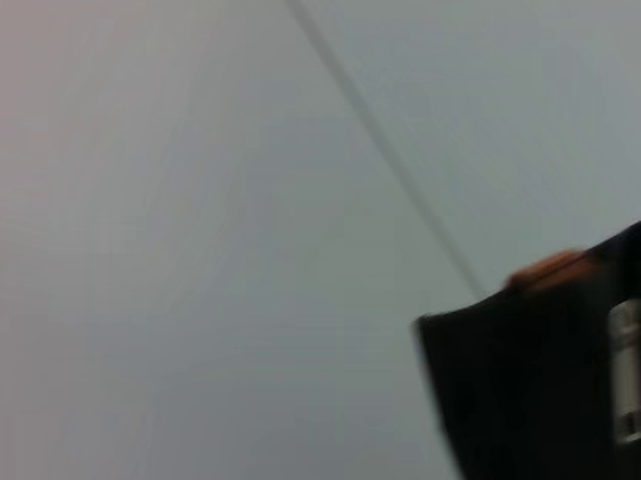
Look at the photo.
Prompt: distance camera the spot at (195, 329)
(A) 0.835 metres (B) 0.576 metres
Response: (B) 0.576 metres

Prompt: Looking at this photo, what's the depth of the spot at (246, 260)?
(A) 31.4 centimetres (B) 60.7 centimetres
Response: (B) 60.7 centimetres

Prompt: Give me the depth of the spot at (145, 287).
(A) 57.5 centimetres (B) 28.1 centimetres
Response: (A) 57.5 centimetres

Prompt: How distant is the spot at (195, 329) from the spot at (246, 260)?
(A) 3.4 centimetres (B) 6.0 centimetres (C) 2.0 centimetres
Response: (B) 6.0 centimetres

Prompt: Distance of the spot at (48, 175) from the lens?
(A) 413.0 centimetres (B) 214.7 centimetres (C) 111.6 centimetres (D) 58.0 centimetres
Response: (D) 58.0 centimetres

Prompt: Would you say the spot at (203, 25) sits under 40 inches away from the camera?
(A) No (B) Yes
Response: (B) Yes

